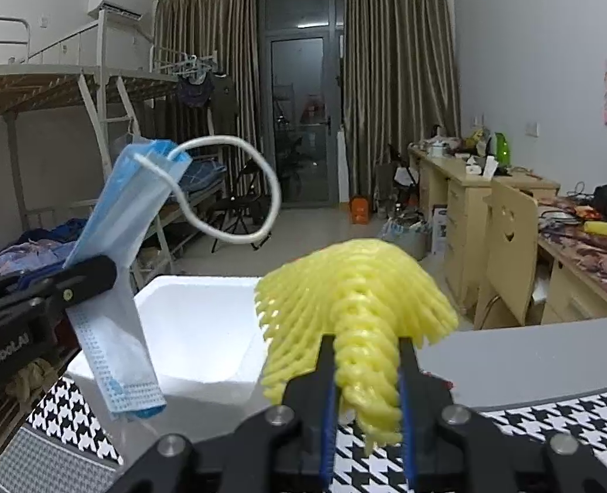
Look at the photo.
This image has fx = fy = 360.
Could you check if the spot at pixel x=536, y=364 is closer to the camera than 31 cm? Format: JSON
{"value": false}
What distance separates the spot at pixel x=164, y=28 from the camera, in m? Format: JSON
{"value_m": 3.387}
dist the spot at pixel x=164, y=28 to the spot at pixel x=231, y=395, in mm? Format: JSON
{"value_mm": 4415}
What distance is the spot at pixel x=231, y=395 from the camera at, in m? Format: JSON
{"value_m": 0.214}
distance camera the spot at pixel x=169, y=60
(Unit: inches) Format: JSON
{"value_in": 136.4}
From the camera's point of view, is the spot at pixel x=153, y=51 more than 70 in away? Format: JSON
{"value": true}
